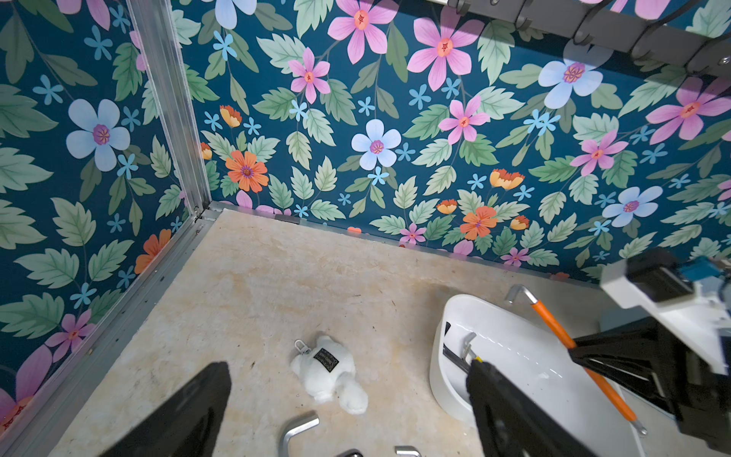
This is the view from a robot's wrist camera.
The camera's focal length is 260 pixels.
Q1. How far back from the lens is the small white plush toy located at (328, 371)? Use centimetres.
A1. 31.4

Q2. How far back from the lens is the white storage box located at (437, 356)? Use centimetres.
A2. 33.8

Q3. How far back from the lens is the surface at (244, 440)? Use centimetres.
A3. 28.8

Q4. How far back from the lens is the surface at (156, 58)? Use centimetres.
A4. 38.9

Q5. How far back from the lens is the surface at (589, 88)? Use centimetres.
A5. 37.8

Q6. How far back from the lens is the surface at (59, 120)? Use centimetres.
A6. 29.4

